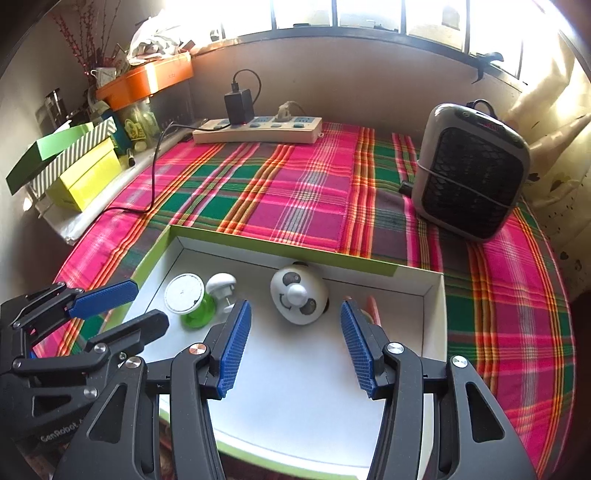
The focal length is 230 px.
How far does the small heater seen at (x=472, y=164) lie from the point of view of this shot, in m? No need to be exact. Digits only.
0.15

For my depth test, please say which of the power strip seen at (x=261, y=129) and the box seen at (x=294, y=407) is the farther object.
power strip

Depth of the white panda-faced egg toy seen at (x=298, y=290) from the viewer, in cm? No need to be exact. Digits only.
15

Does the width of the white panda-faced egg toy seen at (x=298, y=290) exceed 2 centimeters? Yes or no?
Yes.

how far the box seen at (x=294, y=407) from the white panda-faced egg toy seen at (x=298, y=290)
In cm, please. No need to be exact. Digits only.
8

